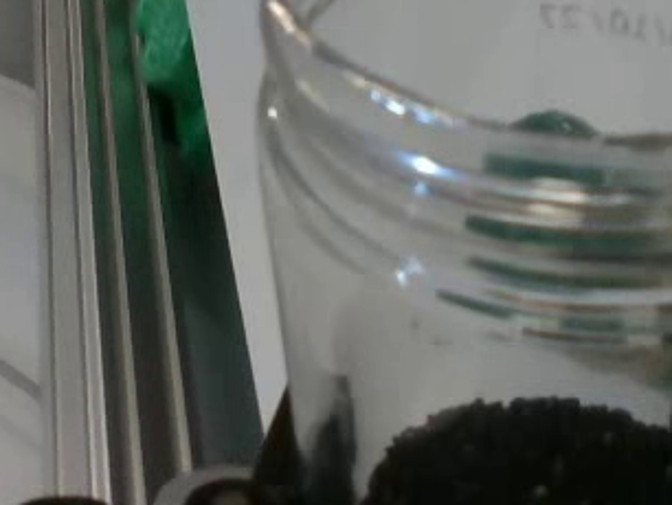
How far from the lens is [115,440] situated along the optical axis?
631mm

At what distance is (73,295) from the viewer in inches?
27.95

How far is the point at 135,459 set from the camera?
0.628m

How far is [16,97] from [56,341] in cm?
24.1

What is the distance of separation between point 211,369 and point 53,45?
0.258 m

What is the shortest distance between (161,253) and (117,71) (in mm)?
159

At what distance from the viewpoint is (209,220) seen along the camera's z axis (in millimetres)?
918

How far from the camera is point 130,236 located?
73.3 cm

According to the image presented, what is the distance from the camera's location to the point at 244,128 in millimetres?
588

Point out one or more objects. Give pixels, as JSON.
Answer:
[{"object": "jar", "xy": [607, 117]}]

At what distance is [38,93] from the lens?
2.853 ft

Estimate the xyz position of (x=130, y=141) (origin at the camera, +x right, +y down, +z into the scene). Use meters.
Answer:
(-0.124, -0.067, 0.797)

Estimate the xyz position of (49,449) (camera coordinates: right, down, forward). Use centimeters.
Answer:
(-14.6, 10.0, 67.5)

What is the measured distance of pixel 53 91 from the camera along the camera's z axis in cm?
84.2
